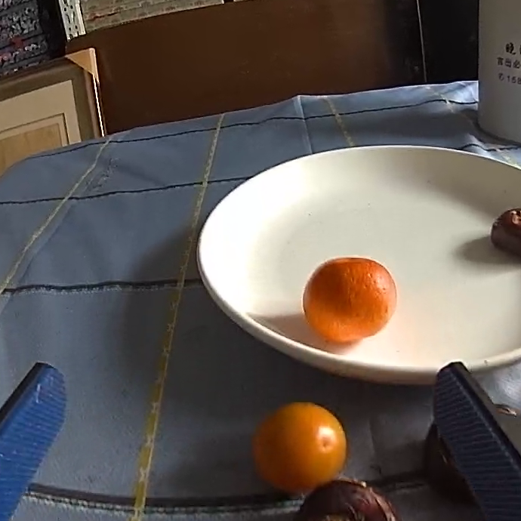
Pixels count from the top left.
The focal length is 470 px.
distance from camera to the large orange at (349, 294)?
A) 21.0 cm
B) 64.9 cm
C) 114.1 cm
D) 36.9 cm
A) 21.0 cm

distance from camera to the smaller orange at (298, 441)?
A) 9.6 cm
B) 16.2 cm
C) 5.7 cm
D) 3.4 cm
B) 16.2 cm

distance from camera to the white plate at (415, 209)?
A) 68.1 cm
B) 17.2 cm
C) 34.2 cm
C) 34.2 cm

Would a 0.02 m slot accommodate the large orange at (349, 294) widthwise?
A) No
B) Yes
A) No

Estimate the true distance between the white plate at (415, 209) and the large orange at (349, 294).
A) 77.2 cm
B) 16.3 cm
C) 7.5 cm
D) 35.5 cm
B) 16.3 cm

